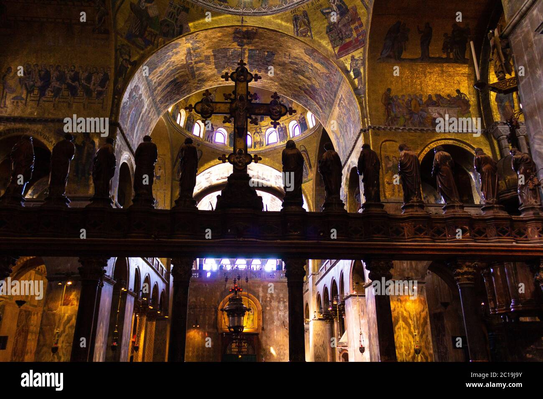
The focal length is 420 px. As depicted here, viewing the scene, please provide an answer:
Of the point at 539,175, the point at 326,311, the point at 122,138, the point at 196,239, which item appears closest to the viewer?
the point at 196,239

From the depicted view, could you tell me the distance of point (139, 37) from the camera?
15062 mm

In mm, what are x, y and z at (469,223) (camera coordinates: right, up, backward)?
(3186, -393, -6738)

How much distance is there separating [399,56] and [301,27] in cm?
383

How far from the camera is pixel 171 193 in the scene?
24.3 metres

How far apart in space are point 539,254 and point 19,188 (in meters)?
8.08

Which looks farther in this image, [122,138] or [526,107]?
[122,138]

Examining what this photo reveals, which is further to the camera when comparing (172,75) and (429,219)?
(172,75)

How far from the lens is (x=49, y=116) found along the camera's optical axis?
13.9m

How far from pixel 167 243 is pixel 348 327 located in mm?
12184

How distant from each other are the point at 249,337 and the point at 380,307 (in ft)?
85.3

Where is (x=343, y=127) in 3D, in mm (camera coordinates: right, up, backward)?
(2901, 2868, -16781)

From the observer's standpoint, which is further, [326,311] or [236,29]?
[326,311]

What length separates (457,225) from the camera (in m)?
6.73

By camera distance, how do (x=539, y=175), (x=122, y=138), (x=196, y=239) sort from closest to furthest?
(x=196, y=239), (x=539, y=175), (x=122, y=138)

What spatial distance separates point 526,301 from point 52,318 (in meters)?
12.5

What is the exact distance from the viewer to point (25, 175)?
6.52 metres

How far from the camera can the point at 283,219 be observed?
6609 mm

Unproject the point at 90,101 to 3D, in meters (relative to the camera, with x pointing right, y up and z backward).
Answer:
(-6.19, 3.35, -14.34)

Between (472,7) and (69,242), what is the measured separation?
47.3 feet

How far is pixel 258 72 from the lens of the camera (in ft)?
62.2

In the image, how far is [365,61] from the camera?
14922 mm

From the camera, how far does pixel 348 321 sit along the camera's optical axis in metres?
16.6
